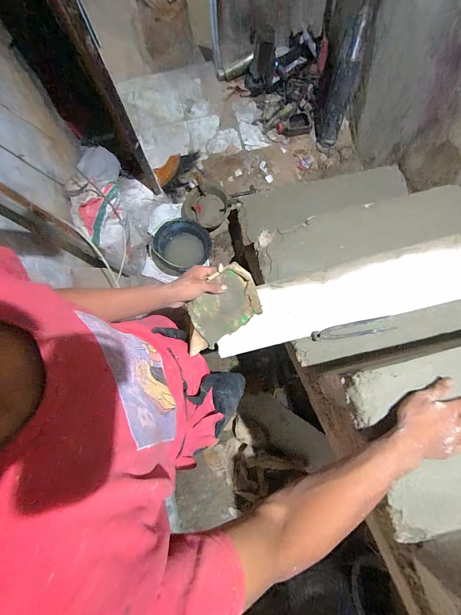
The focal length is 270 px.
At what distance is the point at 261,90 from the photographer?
5.907 feet

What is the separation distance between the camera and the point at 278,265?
1.04 metres

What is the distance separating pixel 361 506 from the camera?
367 millimetres

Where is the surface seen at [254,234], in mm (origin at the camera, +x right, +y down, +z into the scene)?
(120, -368, 1365)

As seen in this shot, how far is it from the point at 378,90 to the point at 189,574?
2.03 metres

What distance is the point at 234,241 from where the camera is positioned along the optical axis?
1.60 metres

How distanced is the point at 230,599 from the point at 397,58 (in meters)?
2.00

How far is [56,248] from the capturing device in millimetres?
1199

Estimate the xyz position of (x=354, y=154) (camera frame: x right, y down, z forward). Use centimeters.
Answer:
(75.1, -92.3, 162.1)

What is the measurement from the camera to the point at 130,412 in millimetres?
292

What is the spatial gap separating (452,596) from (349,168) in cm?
181.5

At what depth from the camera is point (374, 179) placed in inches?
52.66

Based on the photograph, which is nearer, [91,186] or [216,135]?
[91,186]

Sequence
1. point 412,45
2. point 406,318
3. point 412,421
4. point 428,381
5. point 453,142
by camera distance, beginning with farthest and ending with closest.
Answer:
point 412,45
point 453,142
point 406,318
point 428,381
point 412,421

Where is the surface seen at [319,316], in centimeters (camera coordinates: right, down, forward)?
(25.5, 2.7, 77.1)

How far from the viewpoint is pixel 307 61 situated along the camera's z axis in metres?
1.69

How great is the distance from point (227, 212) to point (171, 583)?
1560 millimetres

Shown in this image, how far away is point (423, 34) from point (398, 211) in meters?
0.84

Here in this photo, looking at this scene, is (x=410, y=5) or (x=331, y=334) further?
(x=410, y=5)

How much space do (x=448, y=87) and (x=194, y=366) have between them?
5.041 ft

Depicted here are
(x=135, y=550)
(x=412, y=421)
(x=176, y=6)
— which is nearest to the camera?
(x=135, y=550)

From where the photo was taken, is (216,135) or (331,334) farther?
(216,135)

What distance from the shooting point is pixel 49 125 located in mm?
1412
